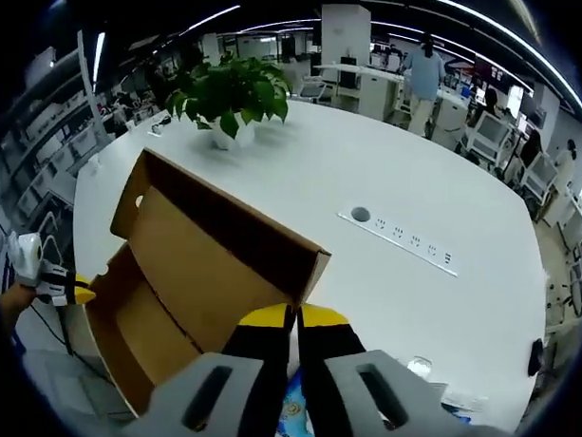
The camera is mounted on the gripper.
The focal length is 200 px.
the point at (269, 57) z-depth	4.458 m.
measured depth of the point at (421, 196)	0.429 m.
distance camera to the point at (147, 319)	0.251 m.
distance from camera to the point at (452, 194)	0.432 m.
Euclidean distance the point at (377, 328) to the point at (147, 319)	0.382 m.
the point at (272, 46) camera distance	4.213 m.
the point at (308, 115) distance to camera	0.771 m.
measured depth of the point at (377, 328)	0.249 m.
